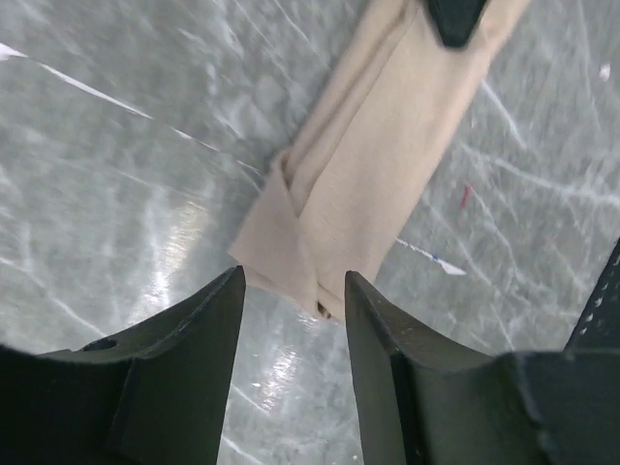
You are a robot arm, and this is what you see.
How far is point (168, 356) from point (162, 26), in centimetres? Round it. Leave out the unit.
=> 21
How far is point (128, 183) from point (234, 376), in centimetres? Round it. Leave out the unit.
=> 14
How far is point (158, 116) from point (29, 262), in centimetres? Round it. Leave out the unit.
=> 11
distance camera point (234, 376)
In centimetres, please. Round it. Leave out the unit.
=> 24
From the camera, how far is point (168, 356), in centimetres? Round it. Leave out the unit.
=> 7
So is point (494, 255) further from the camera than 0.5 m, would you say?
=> no
